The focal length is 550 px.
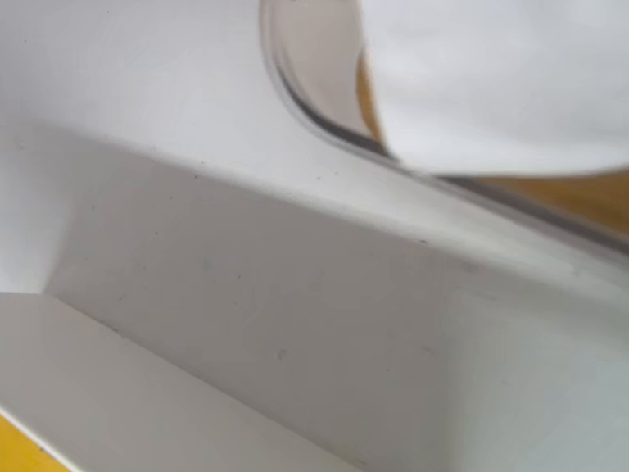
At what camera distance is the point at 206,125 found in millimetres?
226

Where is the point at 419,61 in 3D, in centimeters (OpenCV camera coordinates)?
(1.1, -1.7, 6.3)

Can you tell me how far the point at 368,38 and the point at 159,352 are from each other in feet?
0.616

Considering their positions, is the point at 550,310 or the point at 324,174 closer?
the point at 550,310

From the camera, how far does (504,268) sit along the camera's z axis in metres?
0.183

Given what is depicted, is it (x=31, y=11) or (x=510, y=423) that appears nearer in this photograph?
(x=510, y=423)

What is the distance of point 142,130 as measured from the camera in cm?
23.8

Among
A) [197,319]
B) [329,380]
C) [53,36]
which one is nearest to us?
[329,380]

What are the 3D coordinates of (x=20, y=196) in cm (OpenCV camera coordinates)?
(-15.3, -2.0, 26.4)

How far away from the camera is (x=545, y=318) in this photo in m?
0.177

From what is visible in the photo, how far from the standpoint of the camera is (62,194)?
25.2cm

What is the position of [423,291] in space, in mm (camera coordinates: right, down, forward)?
(33, 17, 190)

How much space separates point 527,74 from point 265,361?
16.2 centimetres

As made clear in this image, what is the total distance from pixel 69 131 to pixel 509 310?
0.204 meters

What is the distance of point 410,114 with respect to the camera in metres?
0.065

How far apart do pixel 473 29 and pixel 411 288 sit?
0.135 m

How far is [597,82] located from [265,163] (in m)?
0.161

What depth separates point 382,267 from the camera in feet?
0.640

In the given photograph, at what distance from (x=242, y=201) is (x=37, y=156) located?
0.124 meters

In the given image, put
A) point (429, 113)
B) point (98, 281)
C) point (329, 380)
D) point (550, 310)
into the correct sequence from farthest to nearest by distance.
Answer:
point (98, 281), point (329, 380), point (550, 310), point (429, 113)

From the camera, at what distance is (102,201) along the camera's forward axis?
0.796 feet

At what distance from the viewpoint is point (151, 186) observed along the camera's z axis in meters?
0.233

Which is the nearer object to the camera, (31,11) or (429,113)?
(429,113)
